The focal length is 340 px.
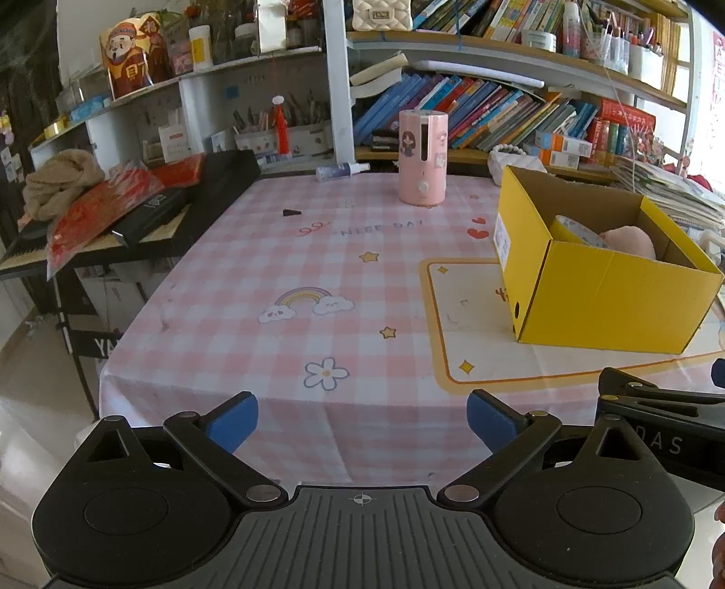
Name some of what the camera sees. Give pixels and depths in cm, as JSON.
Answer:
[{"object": "counter", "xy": [253, 290], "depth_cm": 39.7}]

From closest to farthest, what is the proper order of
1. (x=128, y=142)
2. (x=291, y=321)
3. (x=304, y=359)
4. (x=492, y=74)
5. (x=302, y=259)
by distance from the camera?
1. (x=304, y=359)
2. (x=291, y=321)
3. (x=302, y=259)
4. (x=492, y=74)
5. (x=128, y=142)

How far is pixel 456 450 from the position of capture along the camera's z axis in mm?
304

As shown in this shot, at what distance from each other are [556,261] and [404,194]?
370mm

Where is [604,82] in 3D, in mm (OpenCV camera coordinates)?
(637, -612, 567)

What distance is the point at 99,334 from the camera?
2.960ft

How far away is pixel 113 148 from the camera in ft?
2.627

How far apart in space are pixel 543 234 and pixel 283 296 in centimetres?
28.2

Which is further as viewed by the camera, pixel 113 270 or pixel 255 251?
pixel 113 270

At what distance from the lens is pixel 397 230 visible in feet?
1.621

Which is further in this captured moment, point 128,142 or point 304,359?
point 128,142

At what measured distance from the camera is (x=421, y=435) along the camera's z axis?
0.290 metres

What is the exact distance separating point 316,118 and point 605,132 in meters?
0.808

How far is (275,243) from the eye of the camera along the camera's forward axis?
0.481 metres

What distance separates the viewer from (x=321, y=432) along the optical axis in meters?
0.298

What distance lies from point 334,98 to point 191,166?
36.7 cm

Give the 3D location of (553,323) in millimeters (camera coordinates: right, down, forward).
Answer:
(181, 10, 288)

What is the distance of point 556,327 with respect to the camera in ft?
0.950
